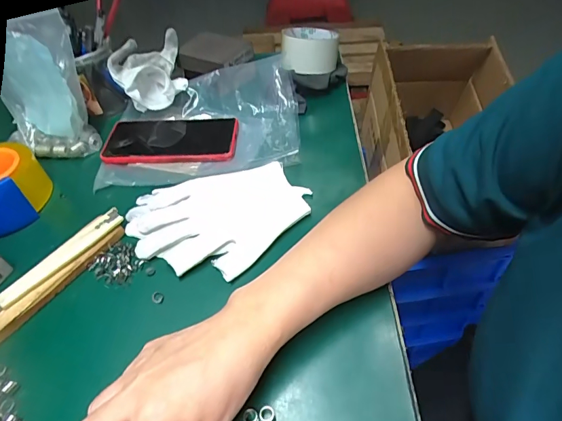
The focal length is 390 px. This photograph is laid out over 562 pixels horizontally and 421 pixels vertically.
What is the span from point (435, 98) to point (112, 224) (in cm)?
64.5

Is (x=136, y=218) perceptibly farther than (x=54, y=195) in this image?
No

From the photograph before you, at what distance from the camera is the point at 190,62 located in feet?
1.852

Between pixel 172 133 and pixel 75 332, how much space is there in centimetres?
30.7

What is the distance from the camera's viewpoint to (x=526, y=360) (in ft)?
0.735

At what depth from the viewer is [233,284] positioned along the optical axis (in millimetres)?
347

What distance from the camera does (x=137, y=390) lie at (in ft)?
0.775

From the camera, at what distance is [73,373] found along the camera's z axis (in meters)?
0.312

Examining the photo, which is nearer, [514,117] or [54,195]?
[514,117]

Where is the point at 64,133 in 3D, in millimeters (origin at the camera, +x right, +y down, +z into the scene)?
(-278, -99, 493)

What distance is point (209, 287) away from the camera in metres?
0.345

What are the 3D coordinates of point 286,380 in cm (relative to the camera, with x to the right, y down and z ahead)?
(0.4, 12.8, 29.0)

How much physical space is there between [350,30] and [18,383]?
250.3 cm

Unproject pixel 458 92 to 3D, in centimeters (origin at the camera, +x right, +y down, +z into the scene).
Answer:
(34.2, -22.9, 74.4)

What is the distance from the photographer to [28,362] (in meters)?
0.315

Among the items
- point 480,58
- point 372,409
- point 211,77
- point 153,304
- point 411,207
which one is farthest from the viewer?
point 480,58

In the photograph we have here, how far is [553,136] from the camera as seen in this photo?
213mm

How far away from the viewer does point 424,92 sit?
2.463ft

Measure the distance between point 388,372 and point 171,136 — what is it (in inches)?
16.65

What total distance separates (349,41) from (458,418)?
2319mm

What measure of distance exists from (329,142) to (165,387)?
16.46 inches

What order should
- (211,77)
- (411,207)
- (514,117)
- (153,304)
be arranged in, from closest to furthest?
(514,117), (411,207), (153,304), (211,77)
